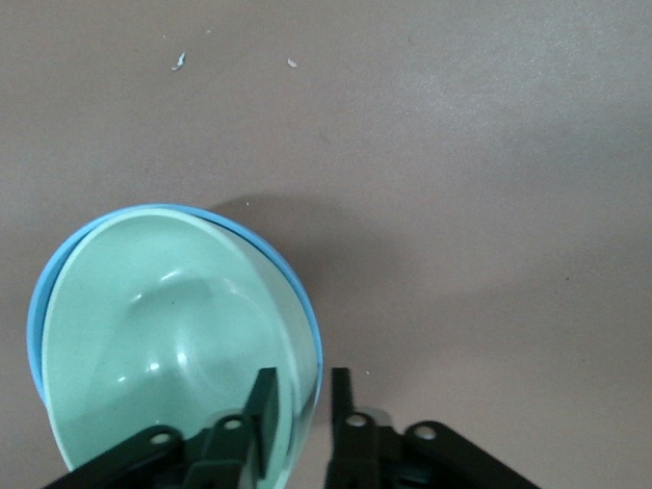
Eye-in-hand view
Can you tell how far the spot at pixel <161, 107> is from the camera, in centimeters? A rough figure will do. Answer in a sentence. The spot at pixel <161, 107> appears at a camera distance of 21 centimeters.
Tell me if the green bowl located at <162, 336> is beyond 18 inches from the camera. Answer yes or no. no
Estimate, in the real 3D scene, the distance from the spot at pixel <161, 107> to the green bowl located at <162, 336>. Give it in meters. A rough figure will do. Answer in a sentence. Between the spot at pixel <161, 107> and the green bowl located at <162, 336>, the distance is 0.12 meters.
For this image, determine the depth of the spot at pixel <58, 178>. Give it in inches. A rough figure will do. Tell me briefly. The spot at pixel <58, 178> sits 9 inches from the camera.
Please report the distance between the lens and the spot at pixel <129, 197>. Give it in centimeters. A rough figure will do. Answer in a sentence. From the lens, the spot at pixel <129, 197> is about 22 centimeters away.
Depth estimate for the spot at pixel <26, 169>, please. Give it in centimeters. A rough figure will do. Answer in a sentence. The spot at pixel <26, 169> has a depth from the camera of 22 centimeters.
